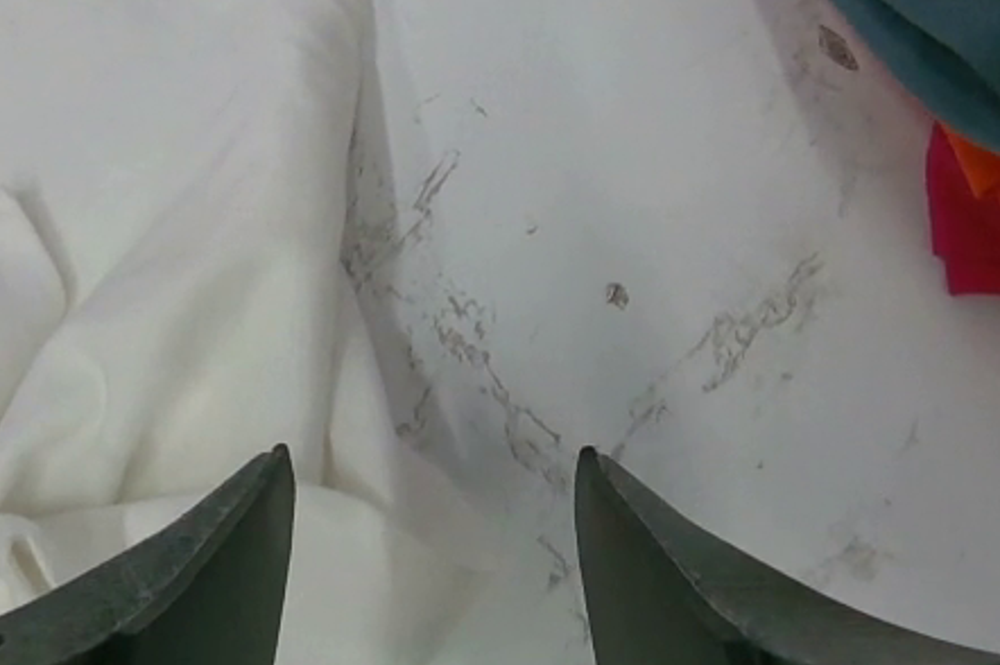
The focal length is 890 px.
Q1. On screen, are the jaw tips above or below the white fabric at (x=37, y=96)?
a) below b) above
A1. a) below

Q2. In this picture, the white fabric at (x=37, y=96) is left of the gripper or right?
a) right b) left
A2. b) left

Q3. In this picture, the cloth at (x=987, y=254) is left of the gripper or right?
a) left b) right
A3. b) right

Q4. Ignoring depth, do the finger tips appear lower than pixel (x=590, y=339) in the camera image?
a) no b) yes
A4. b) yes

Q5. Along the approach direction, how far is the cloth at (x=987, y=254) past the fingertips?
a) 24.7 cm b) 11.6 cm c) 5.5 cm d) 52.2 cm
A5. c) 5.5 cm

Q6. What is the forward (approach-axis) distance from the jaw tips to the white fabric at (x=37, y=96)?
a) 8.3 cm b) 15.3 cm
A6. b) 15.3 cm

